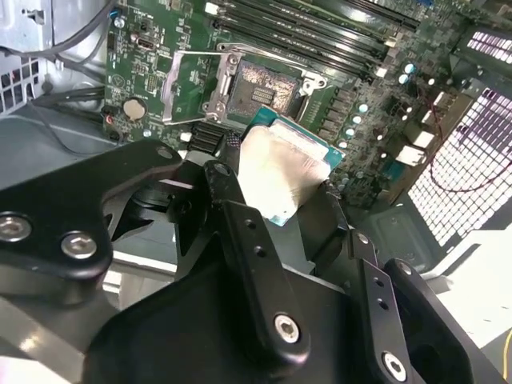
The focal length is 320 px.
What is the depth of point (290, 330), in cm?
6.2
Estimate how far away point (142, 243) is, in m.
0.227
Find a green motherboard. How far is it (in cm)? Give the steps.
Pixel: (353, 68)
Edge pixels: (106, 104), (450, 104)
Size in the image = 450 - 106 = 344 px
True size ≈ 32.0 cm
Depth = focal length · true size / size in the image = 320 · 32.0 / 344 = 29.8 cm
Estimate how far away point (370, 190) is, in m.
0.356
